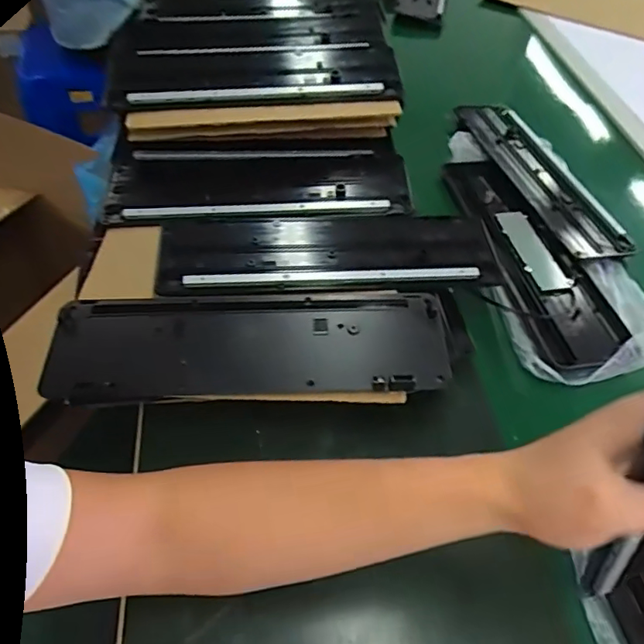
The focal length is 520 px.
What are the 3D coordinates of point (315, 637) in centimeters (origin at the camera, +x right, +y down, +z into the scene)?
(-0.5, 22.9, 38.0)

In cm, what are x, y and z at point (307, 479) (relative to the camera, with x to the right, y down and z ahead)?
(-0.9, 10.4, 34.4)

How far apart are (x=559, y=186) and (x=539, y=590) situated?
550 millimetres

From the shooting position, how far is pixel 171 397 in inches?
18.06

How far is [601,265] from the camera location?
65.2 cm

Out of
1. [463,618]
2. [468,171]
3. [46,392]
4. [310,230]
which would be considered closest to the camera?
[463,618]

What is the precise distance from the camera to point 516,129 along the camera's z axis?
31.86 inches

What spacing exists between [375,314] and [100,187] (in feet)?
1.481

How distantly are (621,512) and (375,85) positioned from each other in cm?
53.4

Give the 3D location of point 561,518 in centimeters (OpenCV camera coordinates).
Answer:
(12.1, 9.9, 26.5)

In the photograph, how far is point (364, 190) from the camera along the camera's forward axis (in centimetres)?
61.1

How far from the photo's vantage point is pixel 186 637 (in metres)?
0.368

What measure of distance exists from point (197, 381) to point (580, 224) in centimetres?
54.5

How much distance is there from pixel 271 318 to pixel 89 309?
0.175 m

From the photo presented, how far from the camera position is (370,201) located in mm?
600

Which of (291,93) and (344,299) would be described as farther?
(291,93)

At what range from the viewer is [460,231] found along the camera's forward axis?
22.60 inches

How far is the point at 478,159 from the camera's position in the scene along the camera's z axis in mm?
804

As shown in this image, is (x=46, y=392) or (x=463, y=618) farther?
(x=46, y=392)

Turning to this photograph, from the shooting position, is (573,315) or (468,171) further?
(468,171)

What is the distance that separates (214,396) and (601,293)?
1.555ft

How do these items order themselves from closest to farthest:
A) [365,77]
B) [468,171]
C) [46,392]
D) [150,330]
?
[46,392], [150,330], [365,77], [468,171]

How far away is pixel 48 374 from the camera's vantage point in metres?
0.448
